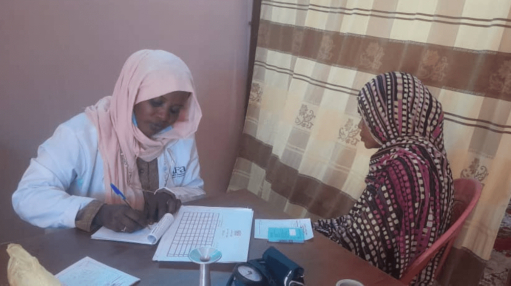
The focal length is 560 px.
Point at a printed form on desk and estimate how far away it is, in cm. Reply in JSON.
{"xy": [208, 233], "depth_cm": 162.1}
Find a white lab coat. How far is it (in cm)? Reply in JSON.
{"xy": [84, 174], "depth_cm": 184.2}
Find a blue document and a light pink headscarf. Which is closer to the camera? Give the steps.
Blue document: pixel (285, 235), depth ≈ 164.7 cm
Light pink headscarf: pixel (122, 127), depth ≈ 187.8 cm
Depths: 164.7 < 187.8
Closer: blue document
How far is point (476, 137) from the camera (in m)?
1.92
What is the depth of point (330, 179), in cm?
245.0
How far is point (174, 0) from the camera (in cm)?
267.1
